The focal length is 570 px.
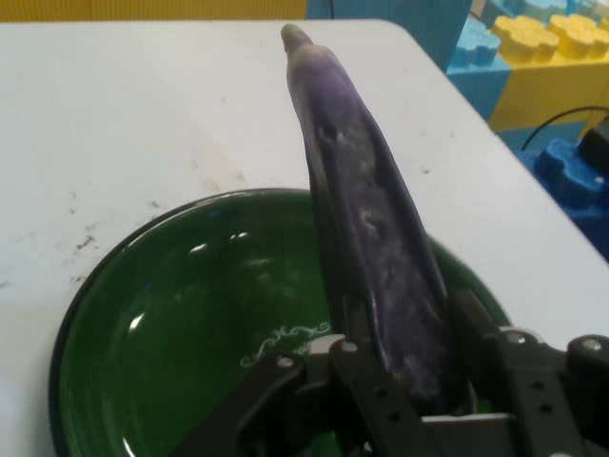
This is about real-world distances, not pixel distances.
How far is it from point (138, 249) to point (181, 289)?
0.105ft

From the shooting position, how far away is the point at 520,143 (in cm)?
130.4

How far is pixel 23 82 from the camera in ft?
1.385

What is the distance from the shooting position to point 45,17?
0.653 meters

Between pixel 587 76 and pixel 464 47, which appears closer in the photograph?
pixel 464 47

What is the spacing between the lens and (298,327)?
312 millimetres

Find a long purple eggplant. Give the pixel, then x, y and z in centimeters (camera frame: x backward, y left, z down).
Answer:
(365, 213), at (-19.0, -2.0, -0.5)

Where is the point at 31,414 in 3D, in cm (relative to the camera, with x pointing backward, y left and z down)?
(-25.8, 12.2, 8.3)

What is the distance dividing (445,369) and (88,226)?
0.796ft

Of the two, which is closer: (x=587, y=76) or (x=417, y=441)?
(x=417, y=441)

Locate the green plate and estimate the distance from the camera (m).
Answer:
[171,323], 0.296 m

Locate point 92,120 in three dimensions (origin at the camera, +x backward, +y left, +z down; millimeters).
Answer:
(-408, 149, -76)

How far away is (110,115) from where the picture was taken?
41.5cm

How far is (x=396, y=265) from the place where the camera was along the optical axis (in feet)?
0.601

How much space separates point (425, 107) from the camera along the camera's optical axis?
0.498 m

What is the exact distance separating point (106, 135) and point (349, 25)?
29.2 centimetres

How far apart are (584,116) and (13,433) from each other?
50.91 inches

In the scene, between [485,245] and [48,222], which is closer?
[48,222]

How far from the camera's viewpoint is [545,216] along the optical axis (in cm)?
42.3
